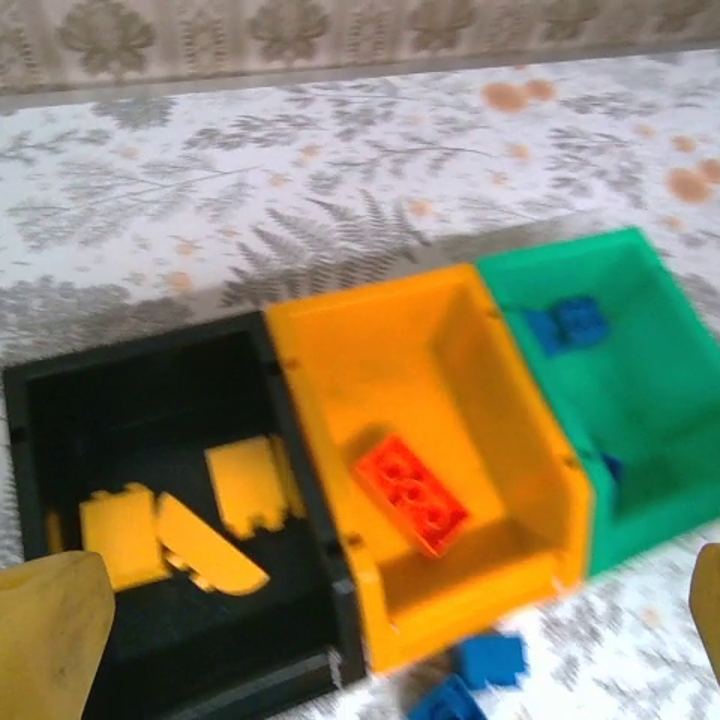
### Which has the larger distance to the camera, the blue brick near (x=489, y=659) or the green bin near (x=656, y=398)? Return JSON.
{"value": "green bin"}

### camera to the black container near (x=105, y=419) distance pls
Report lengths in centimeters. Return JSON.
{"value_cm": 31.6}

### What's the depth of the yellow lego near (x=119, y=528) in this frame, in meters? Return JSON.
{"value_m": 0.276}

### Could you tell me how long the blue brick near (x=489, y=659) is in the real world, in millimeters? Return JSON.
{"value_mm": 33}

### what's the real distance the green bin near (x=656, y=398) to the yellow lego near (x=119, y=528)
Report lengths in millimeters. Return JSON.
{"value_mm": 324}

